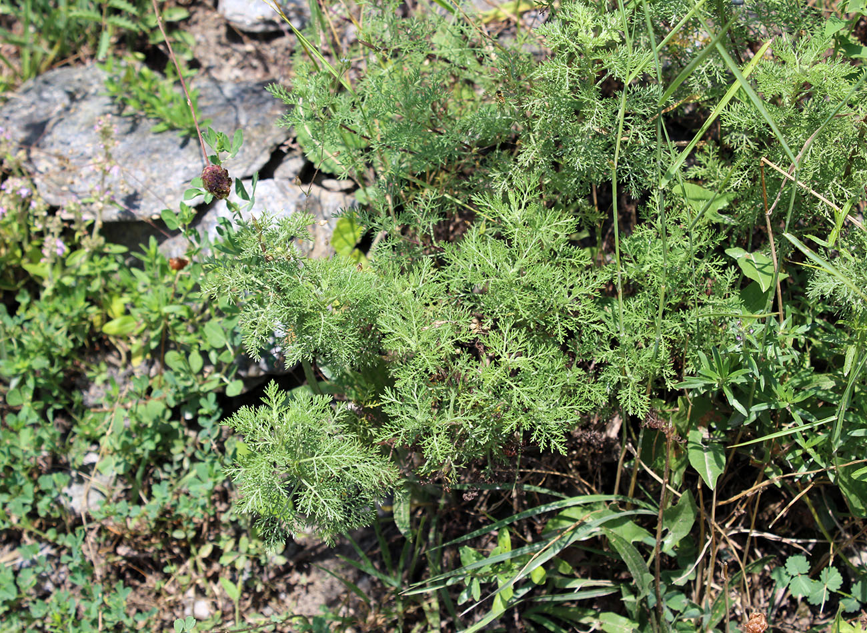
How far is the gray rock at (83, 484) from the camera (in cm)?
292.0
